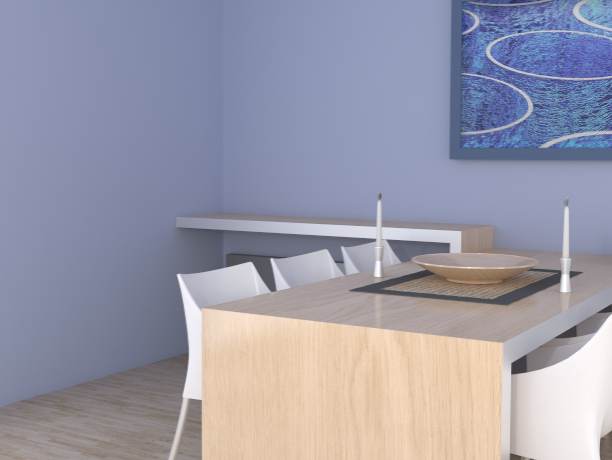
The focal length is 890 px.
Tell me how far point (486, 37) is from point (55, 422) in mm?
2864

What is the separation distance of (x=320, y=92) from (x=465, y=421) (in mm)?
3191

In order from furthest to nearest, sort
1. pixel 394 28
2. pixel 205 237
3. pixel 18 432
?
1. pixel 205 237
2. pixel 394 28
3. pixel 18 432

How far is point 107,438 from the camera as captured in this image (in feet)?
12.5

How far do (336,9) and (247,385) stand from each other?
3008mm

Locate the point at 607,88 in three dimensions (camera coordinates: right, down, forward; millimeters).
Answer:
(1486, -696, 4311)

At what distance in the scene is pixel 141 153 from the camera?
5041 millimetres

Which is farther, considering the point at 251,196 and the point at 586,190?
the point at 251,196

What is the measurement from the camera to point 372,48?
16.6 feet

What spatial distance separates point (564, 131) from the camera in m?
4.44

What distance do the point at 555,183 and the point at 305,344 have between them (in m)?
2.38

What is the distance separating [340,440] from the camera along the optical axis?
2.60m

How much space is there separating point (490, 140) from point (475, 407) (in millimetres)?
2529

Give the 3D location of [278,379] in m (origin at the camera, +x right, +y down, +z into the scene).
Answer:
(-0.08, 0.45, 2.70)

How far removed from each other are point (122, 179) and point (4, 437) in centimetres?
161

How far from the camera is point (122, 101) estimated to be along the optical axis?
193 inches

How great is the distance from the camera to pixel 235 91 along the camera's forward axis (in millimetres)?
5602

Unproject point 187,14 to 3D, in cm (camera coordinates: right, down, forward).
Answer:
(-71, -130, 532)

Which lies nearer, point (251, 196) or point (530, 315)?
point (530, 315)

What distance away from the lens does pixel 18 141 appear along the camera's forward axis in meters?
4.31

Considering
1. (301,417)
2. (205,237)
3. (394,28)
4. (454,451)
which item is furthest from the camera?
(205,237)

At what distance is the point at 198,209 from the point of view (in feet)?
18.0

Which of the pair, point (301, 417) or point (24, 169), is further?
point (24, 169)
